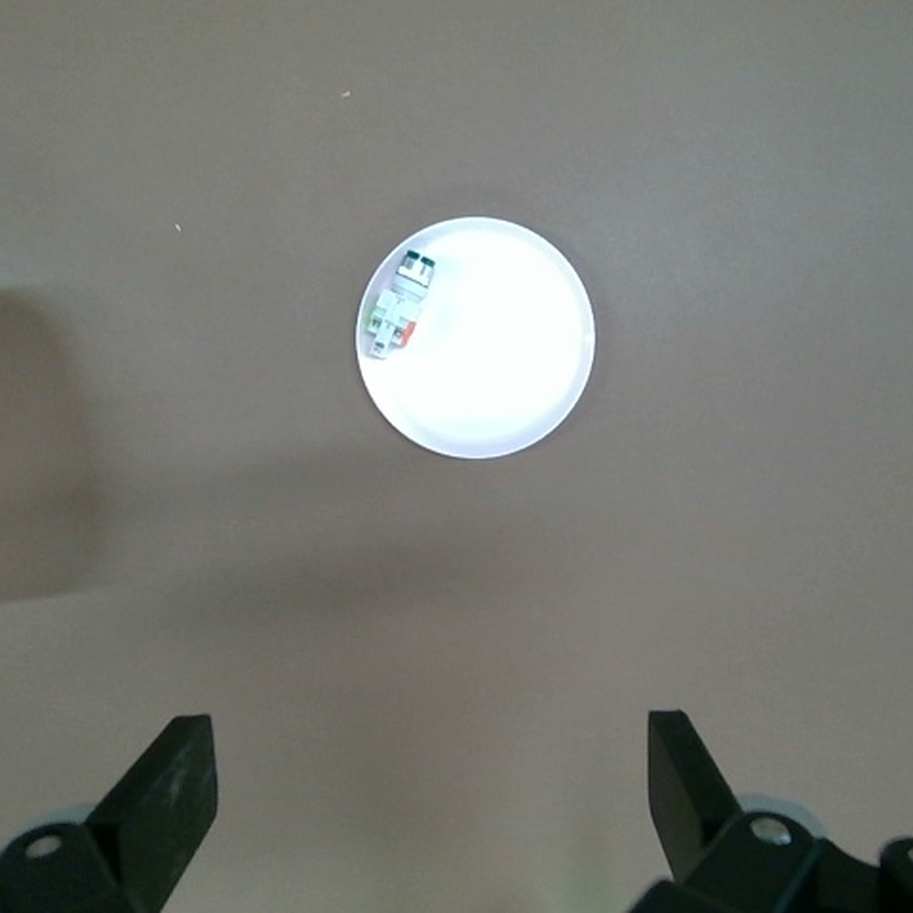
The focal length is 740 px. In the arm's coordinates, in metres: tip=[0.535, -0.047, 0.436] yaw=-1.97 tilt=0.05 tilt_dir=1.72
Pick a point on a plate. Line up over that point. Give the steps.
Plate: at (489, 371)
Spot straight below the gripper: (485, 457)
Gap right in the image ~ 0.004 m
Gap up in the image ~ 0.067 m
Image right, in the arm's axes = (cos(yaw), sin(yaw)) = (cos(-1.97), sin(-1.97)) = (-0.389, -0.921)
Image up, in the arm's axes = (-sin(yaw), cos(yaw)) = (0.921, -0.389)
Move = gap right * image right + gap up * image up = 0.004 * (-0.389, -0.921) + 0.067 * (0.921, -0.389) = (0.060, -0.030) m
Goal = tip + move = (0.535, -0.047) + (0.060, -0.030) = (0.595, -0.077) m
Distance to move = sqrt(0.060**2 + (-0.030)**2) = 0.067 m
Lined up before moving (within 0.02 m)? 0.067 >= 0.02, so no
